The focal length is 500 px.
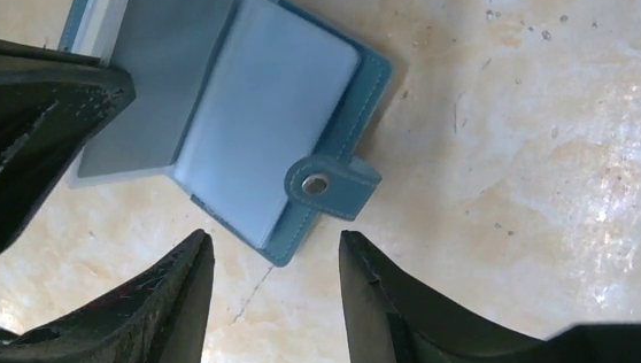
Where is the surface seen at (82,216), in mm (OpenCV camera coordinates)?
(-135, 20, 273)

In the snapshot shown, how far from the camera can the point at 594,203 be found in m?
0.19

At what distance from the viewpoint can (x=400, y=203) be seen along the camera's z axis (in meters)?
0.21

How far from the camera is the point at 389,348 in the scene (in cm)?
8.4

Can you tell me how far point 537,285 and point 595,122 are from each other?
67 mm

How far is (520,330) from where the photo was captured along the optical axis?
0.21m

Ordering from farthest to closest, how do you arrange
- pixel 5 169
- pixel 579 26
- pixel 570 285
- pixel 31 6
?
1. pixel 31 6
2. pixel 570 285
3. pixel 579 26
4. pixel 5 169

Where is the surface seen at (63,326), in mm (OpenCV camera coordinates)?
(-41, 23, 76)

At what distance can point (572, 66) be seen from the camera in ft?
0.60

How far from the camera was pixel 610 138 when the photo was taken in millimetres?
183

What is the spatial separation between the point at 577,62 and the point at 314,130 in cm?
9.9

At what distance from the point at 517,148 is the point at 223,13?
5.09 inches

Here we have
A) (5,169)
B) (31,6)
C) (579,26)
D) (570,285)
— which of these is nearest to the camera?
(5,169)

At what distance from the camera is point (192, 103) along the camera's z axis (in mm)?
217

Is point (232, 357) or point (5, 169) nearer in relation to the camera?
point (5, 169)

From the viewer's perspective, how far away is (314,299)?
0.24 metres

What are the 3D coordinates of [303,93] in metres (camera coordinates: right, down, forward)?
(-0.007, -0.035, 0.199)

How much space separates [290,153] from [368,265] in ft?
0.34

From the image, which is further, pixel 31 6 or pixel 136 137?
pixel 31 6

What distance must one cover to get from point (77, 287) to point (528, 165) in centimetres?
25.1

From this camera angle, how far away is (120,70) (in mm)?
176

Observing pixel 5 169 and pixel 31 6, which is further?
pixel 31 6
